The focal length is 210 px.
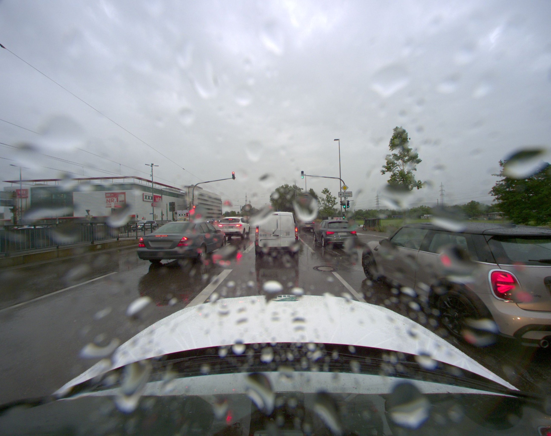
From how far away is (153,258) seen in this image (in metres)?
6.09

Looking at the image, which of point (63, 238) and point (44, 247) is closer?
point (44, 247)

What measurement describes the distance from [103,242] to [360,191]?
21.8 meters

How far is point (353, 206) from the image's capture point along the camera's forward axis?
22.9 meters

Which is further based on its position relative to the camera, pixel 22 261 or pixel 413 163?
pixel 413 163

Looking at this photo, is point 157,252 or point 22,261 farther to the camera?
point 22,261

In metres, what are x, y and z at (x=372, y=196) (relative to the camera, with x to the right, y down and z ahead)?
(10.05, -2.10, 22.11)

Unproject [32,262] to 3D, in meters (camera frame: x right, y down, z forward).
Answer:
(-8.26, 1.50, 6.91)

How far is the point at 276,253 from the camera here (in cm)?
769

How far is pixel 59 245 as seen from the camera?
26.0ft

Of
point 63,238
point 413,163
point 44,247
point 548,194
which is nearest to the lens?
point 44,247

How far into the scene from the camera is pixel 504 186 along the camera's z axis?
30736 mm

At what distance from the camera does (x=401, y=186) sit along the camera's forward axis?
16904 mm

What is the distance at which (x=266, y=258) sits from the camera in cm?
762

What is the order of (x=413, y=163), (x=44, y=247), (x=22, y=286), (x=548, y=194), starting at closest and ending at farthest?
(x=22, y=286) → (x=44, y=247) → (x=413, y=163) → (x=548, y=194)

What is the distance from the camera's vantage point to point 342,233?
32.0ft

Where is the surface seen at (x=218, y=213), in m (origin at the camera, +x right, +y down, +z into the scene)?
(-4.23, -0.23, 14.34)

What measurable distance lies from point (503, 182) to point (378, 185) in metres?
24.5

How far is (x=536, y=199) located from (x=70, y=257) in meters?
53.6

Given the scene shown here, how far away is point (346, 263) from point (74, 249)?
37.9ft

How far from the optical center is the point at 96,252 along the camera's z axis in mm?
9025

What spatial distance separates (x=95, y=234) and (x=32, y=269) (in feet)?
10.5

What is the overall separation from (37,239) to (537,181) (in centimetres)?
4800
